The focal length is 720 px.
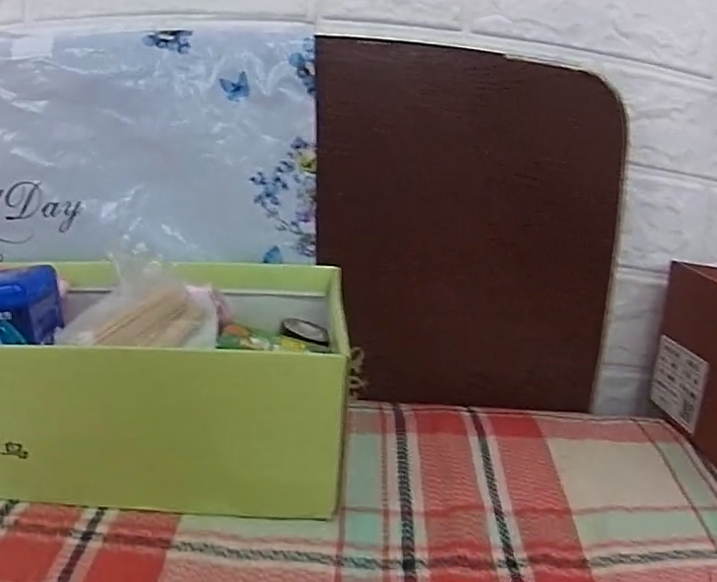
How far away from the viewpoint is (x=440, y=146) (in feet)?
1.543

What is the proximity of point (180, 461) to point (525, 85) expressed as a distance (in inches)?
12.69

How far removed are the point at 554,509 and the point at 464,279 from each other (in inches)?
6.83

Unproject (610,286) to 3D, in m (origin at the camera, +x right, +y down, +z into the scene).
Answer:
(0.177, -0.008, 0.495)

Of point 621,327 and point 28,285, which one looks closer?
point 28,285

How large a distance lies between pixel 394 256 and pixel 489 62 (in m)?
0.145

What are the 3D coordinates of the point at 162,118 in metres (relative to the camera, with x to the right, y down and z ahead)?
(-0.121, -0.114, 0.454)

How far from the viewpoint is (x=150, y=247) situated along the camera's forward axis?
0.471 meters

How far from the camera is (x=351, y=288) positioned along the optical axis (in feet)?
1.598

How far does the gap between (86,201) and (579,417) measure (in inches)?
14.41

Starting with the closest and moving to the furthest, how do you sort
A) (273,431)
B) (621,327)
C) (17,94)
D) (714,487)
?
(273,431) < (714,487) < (17,94) < (621,327)

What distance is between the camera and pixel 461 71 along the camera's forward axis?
462 mm

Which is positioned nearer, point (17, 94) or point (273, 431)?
point (273, 431)

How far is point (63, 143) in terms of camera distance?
17.78 inches

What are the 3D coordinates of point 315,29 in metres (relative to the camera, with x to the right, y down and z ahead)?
(-0.023, -0.176, 0.471)

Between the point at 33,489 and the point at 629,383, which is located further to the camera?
the point at 629,383

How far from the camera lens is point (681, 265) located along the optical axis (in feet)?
1.608

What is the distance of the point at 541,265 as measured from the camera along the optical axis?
0.490 meters

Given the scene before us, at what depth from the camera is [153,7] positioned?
0.460m

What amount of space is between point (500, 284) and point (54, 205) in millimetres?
303

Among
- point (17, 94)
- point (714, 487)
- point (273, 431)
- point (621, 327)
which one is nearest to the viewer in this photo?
point (273, 431)

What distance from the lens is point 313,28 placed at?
471 mm

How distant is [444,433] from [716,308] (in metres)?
0.199
